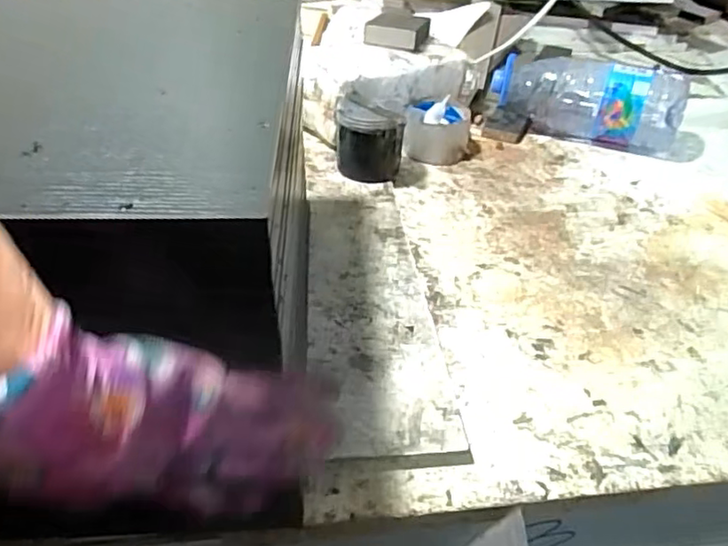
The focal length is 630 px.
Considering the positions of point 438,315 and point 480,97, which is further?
point 480,97

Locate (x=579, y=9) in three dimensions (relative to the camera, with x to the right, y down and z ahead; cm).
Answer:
(39.3, -48.2, 114.9)

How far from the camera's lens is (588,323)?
570 millimetres

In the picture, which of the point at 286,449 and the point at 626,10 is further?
the point at 626,10

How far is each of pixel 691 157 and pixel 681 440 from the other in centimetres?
52.4

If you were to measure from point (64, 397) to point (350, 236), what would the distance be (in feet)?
1.452

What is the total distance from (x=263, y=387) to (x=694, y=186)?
0.695 meters

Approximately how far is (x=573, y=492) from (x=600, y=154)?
555 mm

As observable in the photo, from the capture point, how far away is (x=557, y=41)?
1.197 metres

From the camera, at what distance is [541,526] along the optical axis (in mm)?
496

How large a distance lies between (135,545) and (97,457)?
226 mm

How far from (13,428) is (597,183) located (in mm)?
726

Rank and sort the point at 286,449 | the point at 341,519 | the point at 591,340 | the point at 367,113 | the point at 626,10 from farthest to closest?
the point at 626,10
the point at 367,113
the point at 591,340
the point at 341,519
the point at 286,449

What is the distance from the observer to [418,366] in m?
0.502

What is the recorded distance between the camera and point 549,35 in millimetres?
1198

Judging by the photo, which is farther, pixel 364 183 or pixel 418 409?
pixel 364 183

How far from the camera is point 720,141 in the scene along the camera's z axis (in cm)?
90.1

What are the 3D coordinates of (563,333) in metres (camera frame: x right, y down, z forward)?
(0.177, 0.054, 0.558)

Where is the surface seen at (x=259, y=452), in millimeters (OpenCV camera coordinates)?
(-50, 86, 302)

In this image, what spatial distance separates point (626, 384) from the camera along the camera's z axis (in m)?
0.510

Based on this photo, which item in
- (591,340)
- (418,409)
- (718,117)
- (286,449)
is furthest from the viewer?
(718,117)

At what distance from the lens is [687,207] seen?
29.26 inches

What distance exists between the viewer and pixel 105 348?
0.253m
